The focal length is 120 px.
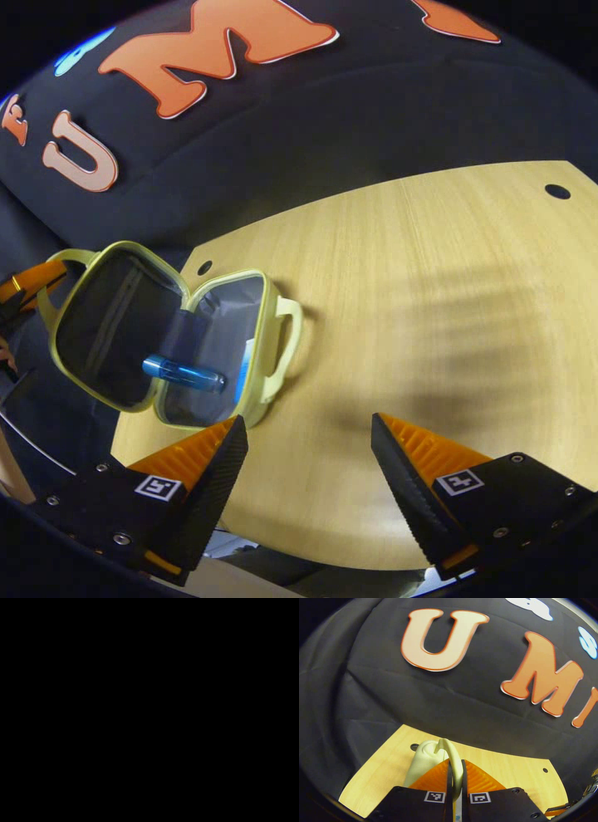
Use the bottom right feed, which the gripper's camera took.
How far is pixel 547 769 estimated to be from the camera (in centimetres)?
54.0

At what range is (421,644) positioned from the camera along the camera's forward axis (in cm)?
39.3

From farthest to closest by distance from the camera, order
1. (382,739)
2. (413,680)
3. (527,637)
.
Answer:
(382,739), (413,680), (527,637)

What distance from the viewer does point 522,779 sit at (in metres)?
0.465

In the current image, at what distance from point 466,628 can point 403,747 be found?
25.87 inches

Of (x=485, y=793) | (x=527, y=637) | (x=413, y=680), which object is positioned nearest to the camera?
(x=485, y=793)

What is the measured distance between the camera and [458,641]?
0.362 m

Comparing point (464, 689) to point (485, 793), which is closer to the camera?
point (485, 793)

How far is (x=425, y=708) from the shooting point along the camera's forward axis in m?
0.569

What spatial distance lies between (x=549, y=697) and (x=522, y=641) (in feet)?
0.960

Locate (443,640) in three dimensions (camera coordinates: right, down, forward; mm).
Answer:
(-24, -300, 372)

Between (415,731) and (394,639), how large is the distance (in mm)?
584

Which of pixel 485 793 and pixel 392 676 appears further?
pixel 392 676

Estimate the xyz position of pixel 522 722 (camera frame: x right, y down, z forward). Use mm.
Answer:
(351, 65, 475)

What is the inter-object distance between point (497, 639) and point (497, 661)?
10.0 centimetres

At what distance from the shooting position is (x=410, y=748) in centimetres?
54.3

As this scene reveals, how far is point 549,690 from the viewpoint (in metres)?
0.352

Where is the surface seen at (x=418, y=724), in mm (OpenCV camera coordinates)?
(-173, 90, 648)

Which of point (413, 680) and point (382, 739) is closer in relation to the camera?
point (413, 680)

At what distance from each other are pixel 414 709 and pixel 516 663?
525 millimetres

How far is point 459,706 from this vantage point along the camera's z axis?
514 millimetres

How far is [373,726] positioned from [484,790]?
0.785 meters

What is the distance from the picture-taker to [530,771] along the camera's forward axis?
0.528m
